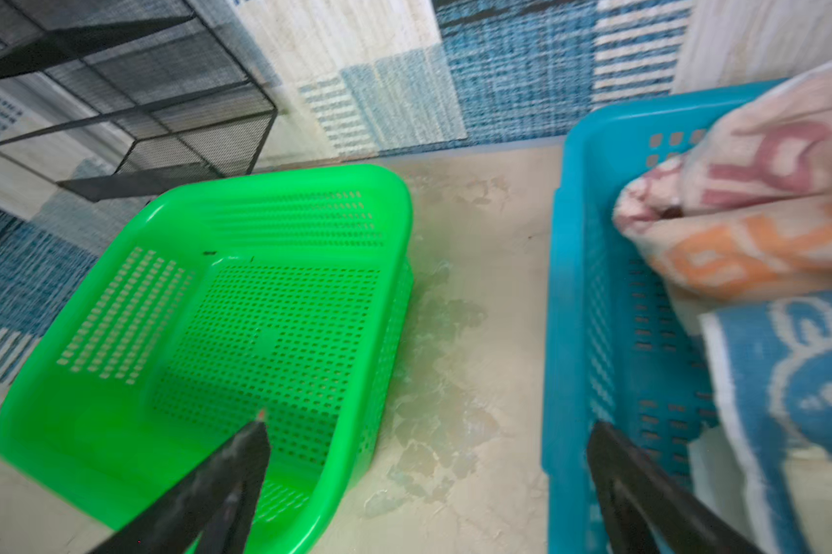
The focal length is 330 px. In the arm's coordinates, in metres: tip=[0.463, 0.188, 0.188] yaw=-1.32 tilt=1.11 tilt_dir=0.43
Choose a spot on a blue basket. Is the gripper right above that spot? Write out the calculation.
Blue basket: pixel (624, 366)
Going straight down, the gripper lands at: (511, 479)
Gap right in the picture ≈ 0.087 m
Gap up in the picture ≈ 0.059 m
Picture right, in the arm's axes = (cos(yaw), sin(yaw)) = (cos(-1.32), sin(-1.32)) = (0.248, -0.969)
Picture up, in the arm's axes = (-sin(yaw), cos(yaw)) = (0.969, 0.248)
Move = gap right × picture right + gap up × picture up = 0.087 × (0.248, -0.969) + 0.059 × (0.969, 0.248) = (0.079, -0.070) m
Target = tip + move = (0.463, 0.188) + (0.079, -0.070) = (0.542, 0.118) m
Distance to move = √(0.079² + (-0.070)²) = 0.106 m
Lined up (within 0.02 m)? 0.106 ≥ 0.02, so no
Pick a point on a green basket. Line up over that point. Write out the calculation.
Green basket: pixel (237, 307)
Going straight down, the gripper lands at: (511, 479)
Gap right in the picture ≈ -0.294 m
Gap up in the picture ≈ 0.169 m
Picture right, in the arm's axes = (cos(yaw), sin(yaw)) = (cos(-1.32), sin(-1.32)) = (0.248, -0.969)
Picture up, in the arm's axes = (-sin(yaw), cos(yaw)) = (0.969, 0.248)
Move = gap right × picture right + gap up × picture up = -0.294 × (0.248, -0.969) + 0.169 × (0.969, 0.248) = (0.091, 0.327) m
Target = tip + move = (0.463, 0.188) + (0.091, 0.327) = (0.554, 0.515) m
Distance to move = √(0.091² + 0.327²) = 0.339 m
Lined up already (within 0.02 m)? 0.339 ≥ 0.02, so no
